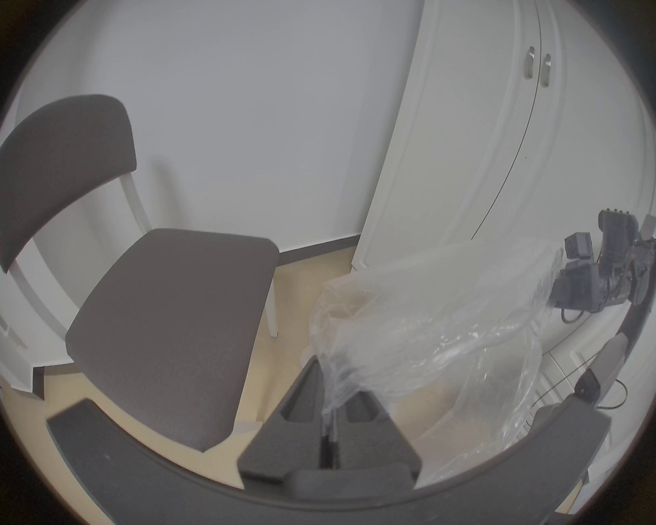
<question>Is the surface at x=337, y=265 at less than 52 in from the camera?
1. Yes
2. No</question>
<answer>1</answer>
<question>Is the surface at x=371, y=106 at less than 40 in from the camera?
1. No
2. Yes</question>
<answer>2</answer>
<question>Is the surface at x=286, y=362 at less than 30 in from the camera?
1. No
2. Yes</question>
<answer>2</answer>
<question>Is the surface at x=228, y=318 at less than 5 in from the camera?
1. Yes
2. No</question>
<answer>2</answer>
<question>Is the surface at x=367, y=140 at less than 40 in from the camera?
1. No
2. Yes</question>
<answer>2</answer>
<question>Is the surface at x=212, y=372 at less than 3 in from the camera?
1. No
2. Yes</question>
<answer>1</answer>
